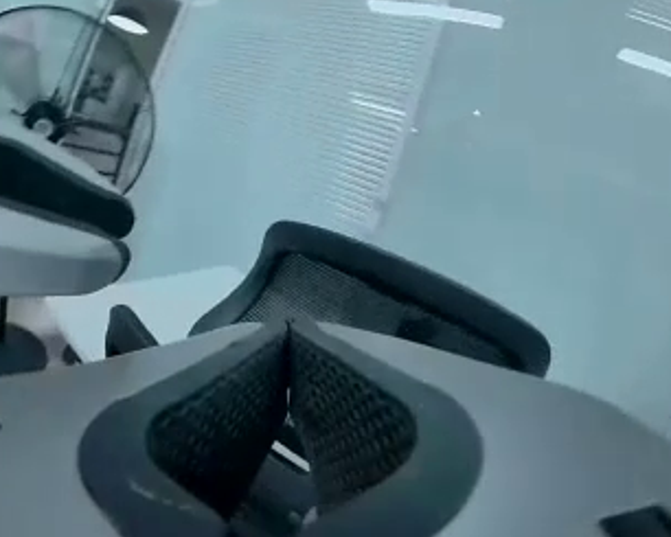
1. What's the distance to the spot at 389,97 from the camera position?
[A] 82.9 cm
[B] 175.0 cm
A
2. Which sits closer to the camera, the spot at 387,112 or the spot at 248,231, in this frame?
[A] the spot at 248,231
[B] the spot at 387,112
B
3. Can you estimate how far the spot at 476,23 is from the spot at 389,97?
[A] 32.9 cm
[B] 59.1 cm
A
